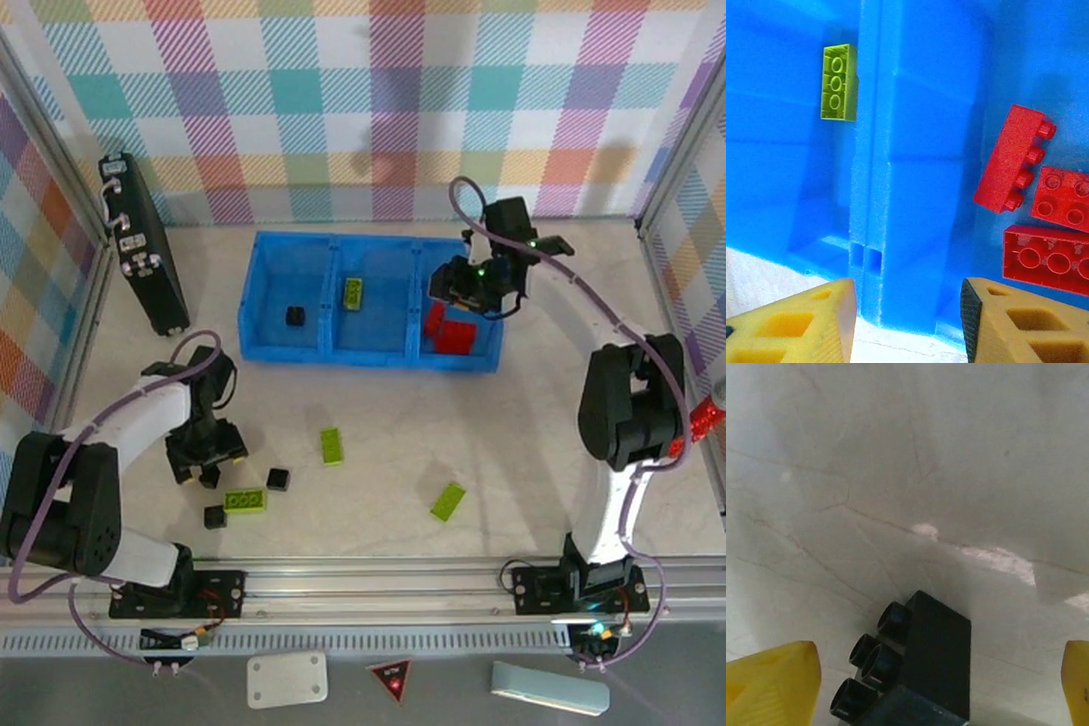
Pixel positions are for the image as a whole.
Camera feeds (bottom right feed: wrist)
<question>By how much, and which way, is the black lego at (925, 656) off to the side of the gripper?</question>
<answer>0.4cm left</answer>
